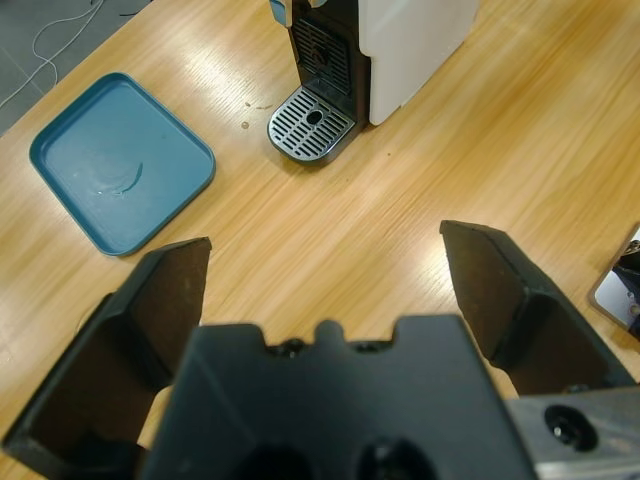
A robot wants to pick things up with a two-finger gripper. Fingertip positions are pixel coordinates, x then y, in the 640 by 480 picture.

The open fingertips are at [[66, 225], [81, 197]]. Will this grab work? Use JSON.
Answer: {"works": true}

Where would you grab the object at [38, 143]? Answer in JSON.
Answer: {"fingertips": [[161, 121], [176, 106]]}

